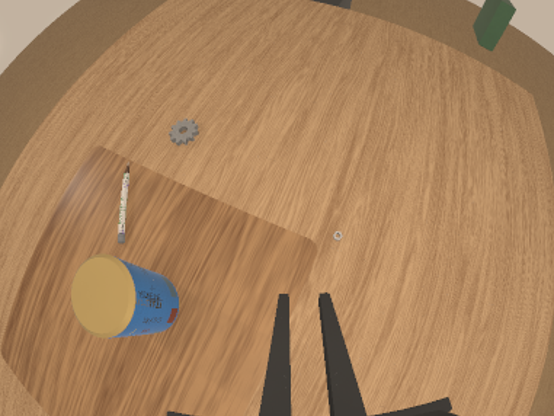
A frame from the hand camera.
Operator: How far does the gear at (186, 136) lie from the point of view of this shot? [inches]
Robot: Somewhere near 14.3 in.
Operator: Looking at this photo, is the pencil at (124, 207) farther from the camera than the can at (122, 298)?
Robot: Yes
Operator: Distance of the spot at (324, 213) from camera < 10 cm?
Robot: No
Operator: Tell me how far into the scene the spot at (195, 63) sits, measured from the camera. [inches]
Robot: Looks like 17.2 in.
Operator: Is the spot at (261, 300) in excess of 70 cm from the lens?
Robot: No
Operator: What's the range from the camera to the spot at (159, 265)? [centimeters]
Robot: I'd say 30.3 cm.
